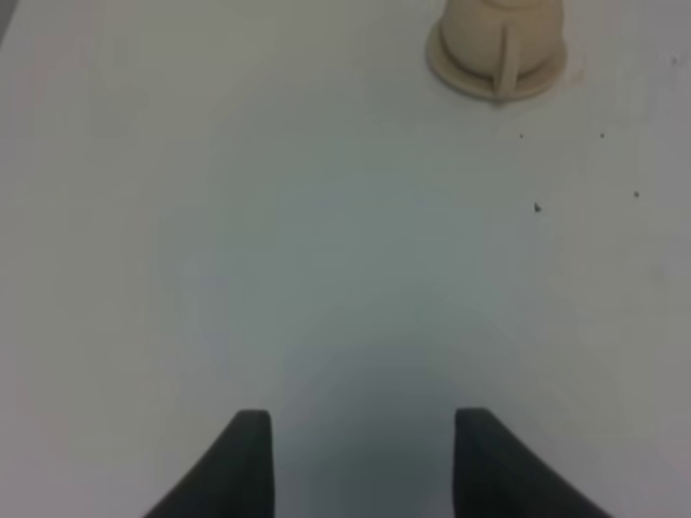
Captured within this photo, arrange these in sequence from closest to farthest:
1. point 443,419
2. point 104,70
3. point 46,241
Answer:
point 443,419, point 46,241, point 104,70

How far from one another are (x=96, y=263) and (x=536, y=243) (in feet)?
0.92

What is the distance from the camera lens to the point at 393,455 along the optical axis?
352 mm

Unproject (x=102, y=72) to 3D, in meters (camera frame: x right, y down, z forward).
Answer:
(-0.190, -0.145, 0.522)

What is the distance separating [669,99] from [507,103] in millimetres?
113

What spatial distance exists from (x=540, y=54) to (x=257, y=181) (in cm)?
22.6

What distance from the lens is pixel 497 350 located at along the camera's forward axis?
382 millimetres

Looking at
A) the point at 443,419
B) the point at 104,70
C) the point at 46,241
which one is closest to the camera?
the point at 443,419

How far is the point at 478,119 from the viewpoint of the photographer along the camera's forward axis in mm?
478

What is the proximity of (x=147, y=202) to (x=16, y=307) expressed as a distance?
10.4 centimetres

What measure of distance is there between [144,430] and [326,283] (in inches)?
5.30

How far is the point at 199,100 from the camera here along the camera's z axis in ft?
1.64

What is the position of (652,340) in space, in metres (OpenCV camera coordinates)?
(0.177, 0.048, 0.381)

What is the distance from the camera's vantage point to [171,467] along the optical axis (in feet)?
1.16

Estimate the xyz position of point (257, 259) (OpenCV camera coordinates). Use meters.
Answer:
(-0.055, 0.002, 0.421)

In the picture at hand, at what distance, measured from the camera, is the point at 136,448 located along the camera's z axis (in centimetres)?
35.9

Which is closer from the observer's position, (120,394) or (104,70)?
(120,394)

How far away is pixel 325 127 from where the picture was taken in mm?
481

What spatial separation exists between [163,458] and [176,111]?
26.0cm

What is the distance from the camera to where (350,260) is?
41.8 cm

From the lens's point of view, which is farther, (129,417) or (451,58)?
(451,58)

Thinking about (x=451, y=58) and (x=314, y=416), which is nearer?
(x=314, y=416)

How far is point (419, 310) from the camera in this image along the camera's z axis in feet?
1.30
